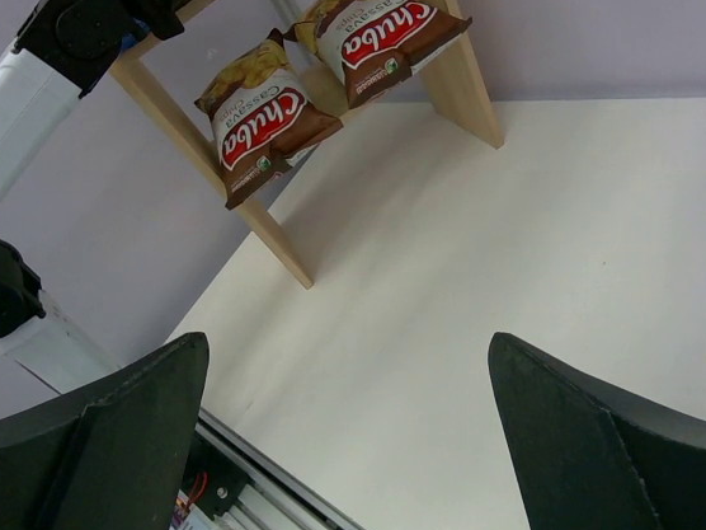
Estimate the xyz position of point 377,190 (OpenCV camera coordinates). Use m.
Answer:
(0.044, -0.134, 0.895)

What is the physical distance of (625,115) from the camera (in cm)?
73.0

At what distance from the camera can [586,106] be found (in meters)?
0.780

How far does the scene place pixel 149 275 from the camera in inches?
36.04

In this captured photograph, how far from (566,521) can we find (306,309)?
708 millimetres

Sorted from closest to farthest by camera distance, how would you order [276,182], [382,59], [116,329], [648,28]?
1. [382,59]
2. [648,28]
3. [116,329]
4. [276,182]

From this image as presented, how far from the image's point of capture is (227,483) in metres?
0.646

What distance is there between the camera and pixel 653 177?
2.105ft

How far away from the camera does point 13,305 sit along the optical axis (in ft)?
1.446

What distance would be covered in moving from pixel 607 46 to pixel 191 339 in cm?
78.8

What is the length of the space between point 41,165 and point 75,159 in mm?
50

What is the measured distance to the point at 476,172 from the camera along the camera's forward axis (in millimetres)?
803

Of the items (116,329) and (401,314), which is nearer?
(401,314)

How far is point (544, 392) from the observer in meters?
0.106

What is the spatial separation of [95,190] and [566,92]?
79.2 cm

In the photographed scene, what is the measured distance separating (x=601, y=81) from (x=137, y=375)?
0.849 metres

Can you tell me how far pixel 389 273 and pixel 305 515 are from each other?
0.352 m

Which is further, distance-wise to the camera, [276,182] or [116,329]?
[276,182]

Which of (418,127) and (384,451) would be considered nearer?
(384,451)

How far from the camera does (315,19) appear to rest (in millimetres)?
713

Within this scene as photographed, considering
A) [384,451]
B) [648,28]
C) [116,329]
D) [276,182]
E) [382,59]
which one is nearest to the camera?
[384,451]

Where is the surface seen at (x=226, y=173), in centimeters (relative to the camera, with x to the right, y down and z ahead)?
(-16.2, -11.7, 63.8)

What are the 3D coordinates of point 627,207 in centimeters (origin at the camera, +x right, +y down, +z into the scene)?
(35.0, -7.3, 63.2)
